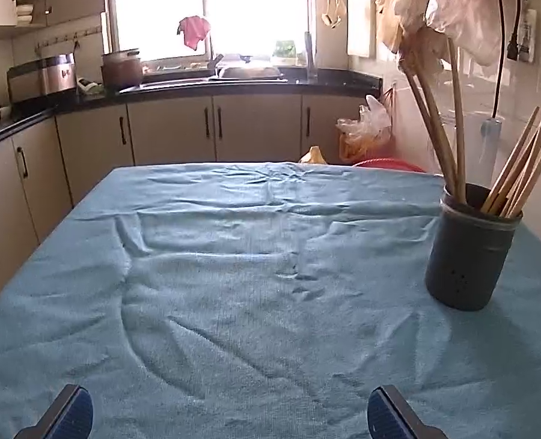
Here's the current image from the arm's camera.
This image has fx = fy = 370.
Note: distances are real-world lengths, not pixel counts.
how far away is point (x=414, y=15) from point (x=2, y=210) 1.47 m
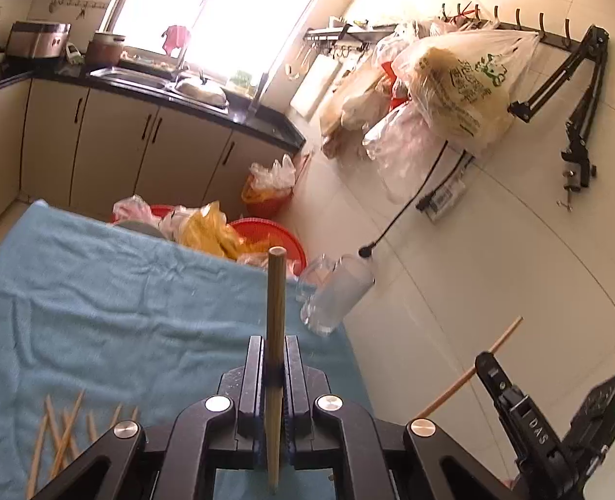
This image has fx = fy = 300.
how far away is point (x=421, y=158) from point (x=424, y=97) 0.19 m
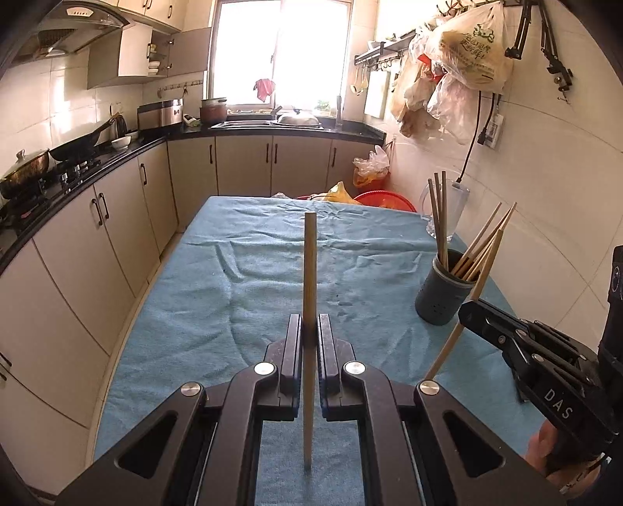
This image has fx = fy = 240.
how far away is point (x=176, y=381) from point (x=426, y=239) 0.60 m
